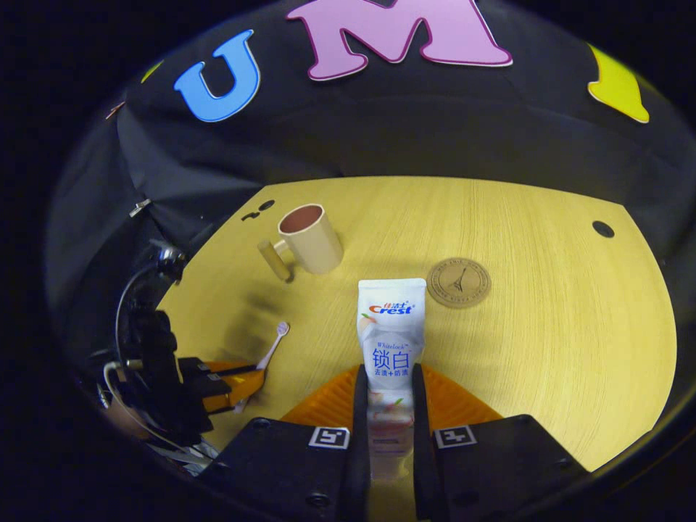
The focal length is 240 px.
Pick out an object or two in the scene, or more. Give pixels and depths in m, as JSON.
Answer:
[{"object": "white toothpaste tube", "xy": [391, 326], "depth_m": 0.124}, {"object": "toothbrush", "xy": [274, 344], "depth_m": 0.306}, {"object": "cup", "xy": [310, 238], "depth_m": 0.327}, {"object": "coaster", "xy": [459, 282], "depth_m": 0.300}]

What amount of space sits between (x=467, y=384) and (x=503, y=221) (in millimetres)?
326

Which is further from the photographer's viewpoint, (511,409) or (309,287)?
(309,287)

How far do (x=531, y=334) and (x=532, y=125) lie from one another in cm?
41.7

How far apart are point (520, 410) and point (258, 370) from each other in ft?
1.087

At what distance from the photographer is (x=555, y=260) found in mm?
259

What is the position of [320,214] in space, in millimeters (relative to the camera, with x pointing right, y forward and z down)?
(-45, 359, -83)

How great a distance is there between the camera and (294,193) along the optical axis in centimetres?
66.5

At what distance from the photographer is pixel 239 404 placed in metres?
0.243

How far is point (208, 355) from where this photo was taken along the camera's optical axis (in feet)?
1.070

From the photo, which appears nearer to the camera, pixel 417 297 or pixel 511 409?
pixel 417 297

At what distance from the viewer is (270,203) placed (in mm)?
658

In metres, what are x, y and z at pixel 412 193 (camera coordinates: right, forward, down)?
(0.139, 0.488, -0.172)

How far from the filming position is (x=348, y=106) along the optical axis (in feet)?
1.239

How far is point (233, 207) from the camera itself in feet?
2.524

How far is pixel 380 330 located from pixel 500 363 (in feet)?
0.637

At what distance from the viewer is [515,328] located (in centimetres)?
22.2

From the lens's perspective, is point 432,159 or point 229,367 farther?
point 432,159
